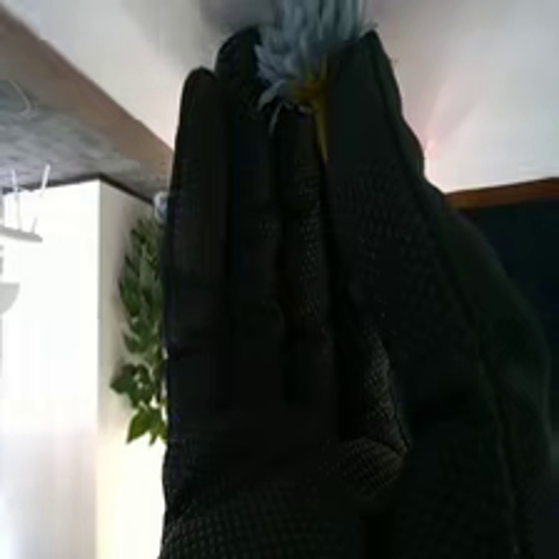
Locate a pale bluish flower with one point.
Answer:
(305, 43)

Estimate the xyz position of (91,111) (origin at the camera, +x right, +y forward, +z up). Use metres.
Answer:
(-0.085, 0.125, 0.042)

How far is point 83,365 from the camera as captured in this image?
79.40 inches

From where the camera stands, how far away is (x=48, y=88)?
4.33 inches

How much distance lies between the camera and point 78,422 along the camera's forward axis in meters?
2.002

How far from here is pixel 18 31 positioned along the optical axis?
0.091 m

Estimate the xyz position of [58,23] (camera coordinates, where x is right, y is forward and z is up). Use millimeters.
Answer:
(-72, 90, 46)

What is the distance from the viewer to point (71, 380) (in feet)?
6.630

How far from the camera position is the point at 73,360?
2.026 m

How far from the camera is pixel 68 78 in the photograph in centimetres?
10.8

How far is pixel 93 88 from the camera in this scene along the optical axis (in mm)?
113
